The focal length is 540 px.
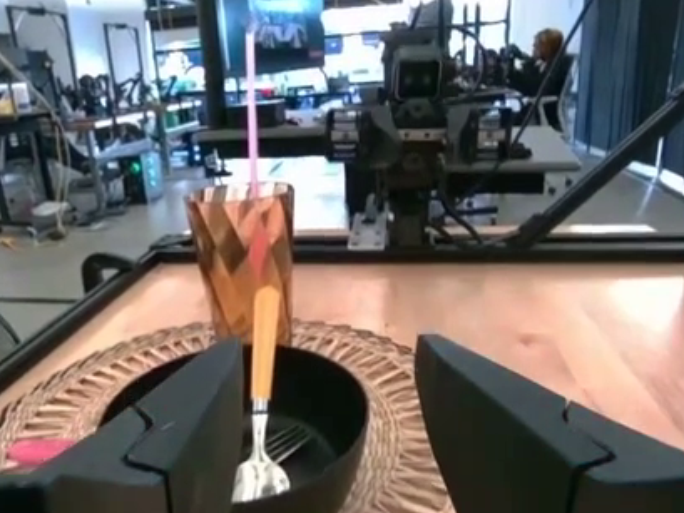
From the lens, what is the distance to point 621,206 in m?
3.570

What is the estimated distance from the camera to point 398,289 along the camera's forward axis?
25.77 inches

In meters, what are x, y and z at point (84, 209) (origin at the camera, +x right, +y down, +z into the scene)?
(-2.334, -0.424, 4.654)

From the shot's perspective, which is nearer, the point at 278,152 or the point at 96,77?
the point at 278,152

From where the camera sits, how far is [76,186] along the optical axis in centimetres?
475.8

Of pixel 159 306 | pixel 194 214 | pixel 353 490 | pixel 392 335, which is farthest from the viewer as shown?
pixel 159 306

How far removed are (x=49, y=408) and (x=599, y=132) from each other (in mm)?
5862

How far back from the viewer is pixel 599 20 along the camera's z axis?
536.6 centimetres

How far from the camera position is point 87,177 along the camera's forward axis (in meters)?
4.799

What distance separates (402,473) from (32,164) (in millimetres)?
5153

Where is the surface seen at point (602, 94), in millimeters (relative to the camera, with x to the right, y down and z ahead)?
(2410, -1516, 5387)

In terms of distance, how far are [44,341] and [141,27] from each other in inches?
228.60

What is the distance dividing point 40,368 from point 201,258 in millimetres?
216

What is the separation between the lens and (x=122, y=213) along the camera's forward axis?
15.654 feet

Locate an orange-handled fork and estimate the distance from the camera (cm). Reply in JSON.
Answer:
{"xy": [263, 391], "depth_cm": 35.2}

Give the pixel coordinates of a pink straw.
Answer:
[251, 107]

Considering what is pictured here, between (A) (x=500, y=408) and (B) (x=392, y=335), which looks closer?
(A) (x=500, y=408)

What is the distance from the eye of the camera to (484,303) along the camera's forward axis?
0.616 meters

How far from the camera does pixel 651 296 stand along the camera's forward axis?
62.4 cm
